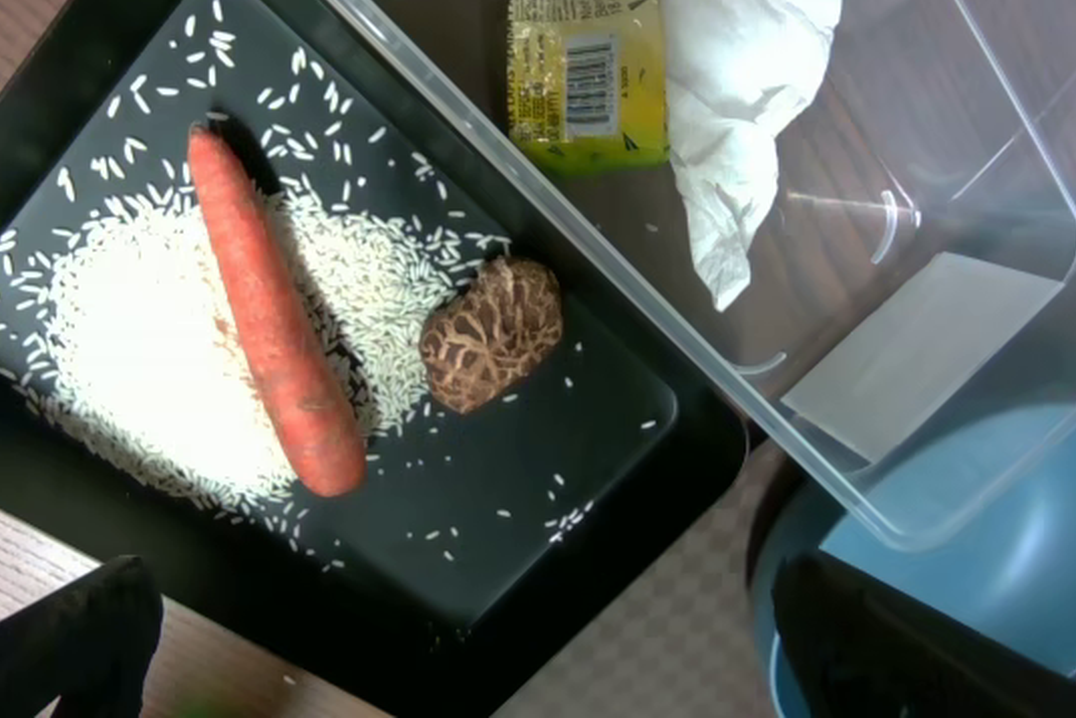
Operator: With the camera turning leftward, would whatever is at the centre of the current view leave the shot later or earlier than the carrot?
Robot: earlier
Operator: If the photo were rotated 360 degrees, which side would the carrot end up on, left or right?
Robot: left
